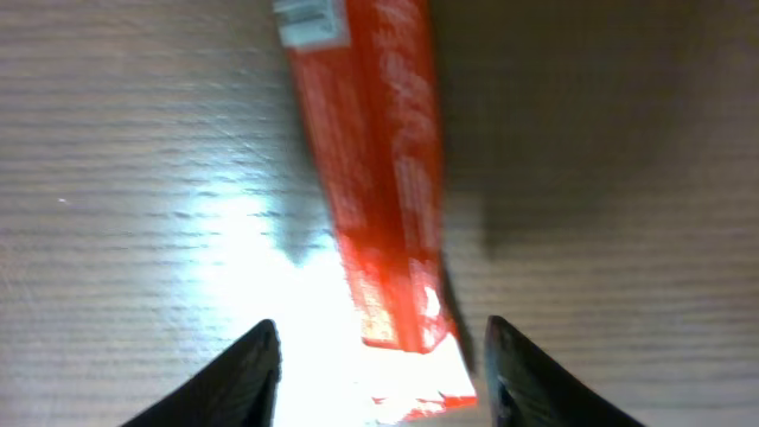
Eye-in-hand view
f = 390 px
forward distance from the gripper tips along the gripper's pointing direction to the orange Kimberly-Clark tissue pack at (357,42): 1.8 cm
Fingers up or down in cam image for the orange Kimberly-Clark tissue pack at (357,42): Up
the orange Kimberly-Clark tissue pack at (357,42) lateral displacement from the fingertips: 0.4 cm to the left
